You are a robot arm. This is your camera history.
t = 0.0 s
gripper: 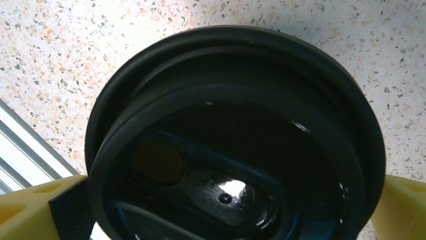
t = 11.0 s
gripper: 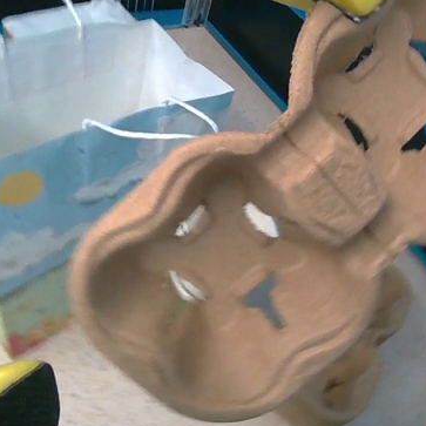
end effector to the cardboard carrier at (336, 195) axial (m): 0.08
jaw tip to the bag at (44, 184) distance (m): 0.26
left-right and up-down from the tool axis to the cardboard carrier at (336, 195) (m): right 0.03, then up 0.00
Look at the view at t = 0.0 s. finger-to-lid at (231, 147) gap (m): 0.03
